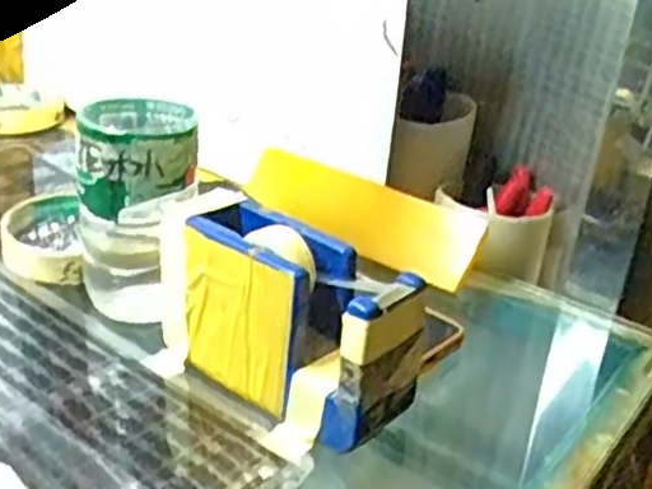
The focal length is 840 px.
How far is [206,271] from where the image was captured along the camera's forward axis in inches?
16.04

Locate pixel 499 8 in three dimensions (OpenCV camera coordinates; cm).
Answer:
(13.4, -18.1, 64.6)

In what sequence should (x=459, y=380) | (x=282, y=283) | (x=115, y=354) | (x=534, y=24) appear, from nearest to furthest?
(x=282, y=283) < (x=115, y=354) < (x=534, y=24) < (x=459, y=380)

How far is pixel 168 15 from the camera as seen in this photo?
71.1 cm

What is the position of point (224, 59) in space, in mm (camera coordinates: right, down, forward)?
(-82, -149, 681)

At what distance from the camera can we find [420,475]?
623mm

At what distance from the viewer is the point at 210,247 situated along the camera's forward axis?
0.401 metres

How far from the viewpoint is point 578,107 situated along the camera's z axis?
1.973ft

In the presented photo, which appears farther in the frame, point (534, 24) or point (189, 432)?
point (534, 24)

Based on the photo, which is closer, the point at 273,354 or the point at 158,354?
the point at 273,354

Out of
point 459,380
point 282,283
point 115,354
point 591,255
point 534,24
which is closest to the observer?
point 282,283

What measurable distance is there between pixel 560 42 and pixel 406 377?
1.076 ft

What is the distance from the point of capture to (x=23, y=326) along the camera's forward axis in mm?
461

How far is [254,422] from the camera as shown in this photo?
0.402 metres

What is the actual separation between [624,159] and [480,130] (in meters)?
0.177

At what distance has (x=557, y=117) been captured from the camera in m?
0.617

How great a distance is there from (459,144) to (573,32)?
11.8 centimetres

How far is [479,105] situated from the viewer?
0.671 metres

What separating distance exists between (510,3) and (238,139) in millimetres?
234

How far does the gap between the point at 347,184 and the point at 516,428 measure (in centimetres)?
26.2

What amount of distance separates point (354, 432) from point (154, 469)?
0.088 metres

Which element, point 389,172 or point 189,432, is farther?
point 389,172

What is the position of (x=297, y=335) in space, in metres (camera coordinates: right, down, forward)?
(-0.013, 0.042, 0.384)
